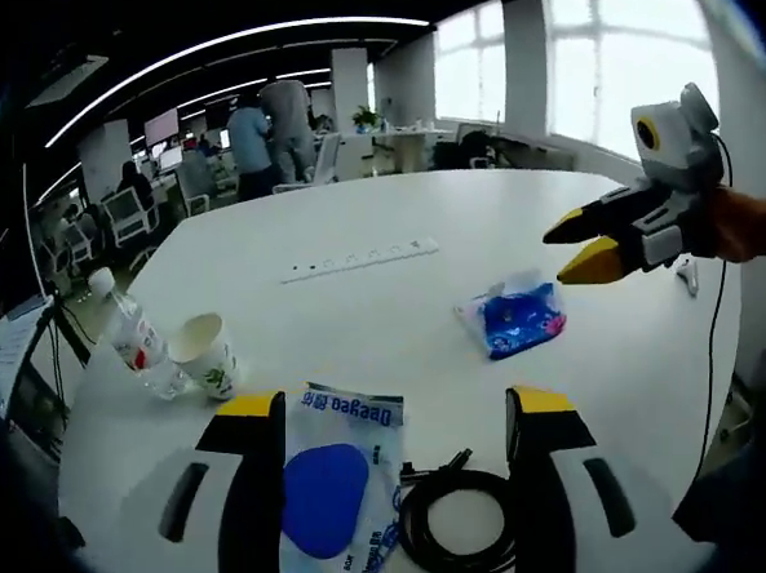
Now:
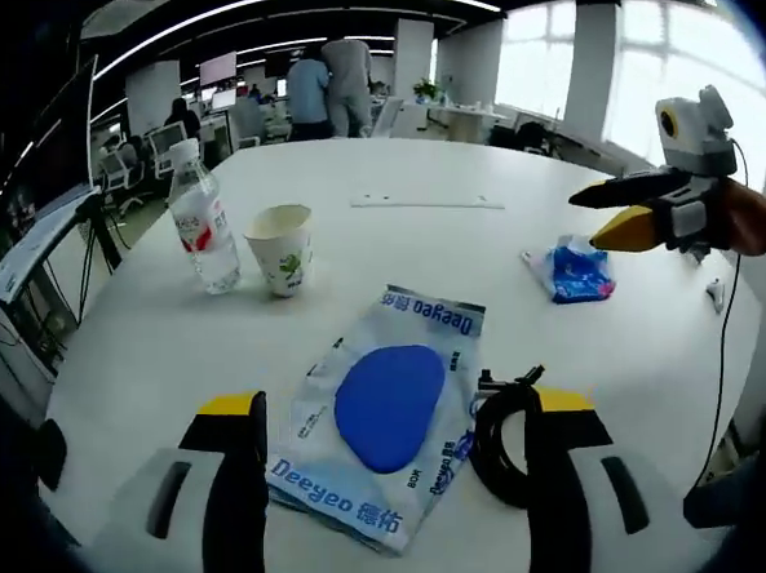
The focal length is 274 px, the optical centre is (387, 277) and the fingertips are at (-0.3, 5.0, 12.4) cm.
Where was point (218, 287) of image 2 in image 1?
[168, 393]
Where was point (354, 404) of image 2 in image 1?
[290, 502]
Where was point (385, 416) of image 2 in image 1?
[315, 512]
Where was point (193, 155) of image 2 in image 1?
[109, 283]
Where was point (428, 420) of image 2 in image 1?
[356, 512]
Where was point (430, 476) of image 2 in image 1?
[361, 561]
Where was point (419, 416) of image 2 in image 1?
[346, 509]
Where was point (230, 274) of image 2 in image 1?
[176, 379]
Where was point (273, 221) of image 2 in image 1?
[191, 337]
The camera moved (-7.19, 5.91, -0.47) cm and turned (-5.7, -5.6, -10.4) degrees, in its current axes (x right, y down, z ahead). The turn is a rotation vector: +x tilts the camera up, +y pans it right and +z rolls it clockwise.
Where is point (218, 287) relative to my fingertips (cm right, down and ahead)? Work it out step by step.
In image 1: (168, 393)
Lens distortion: too large to triangulate
Depth: about 27.6 cm
Right of the camera: about -19.6 cm
Down from the camera: about 1.1 cm
From the fingertips = (right, down, depth) - fingertips = (-19.6, 1.1, 27.6) - (-0.3, 5.0, 12.4) = (-19.3, -3.9, 15.2) cm
Between the fingers? no
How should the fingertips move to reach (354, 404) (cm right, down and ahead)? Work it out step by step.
In image 1: (290, 502)
Lens distortion: too large to triangulate
Depth: about 18.7 cm
Right of the camera: about -2.4 cm
Down from the camera: about 9.4 cm
From the fingertips = (right, down, depth) - fingertips = (-2.4, 9.4, 18.7) - (-0.3, 5.0, 12.4) = (-2.1, 4.4, 6.3) cm
Between the fingers? no
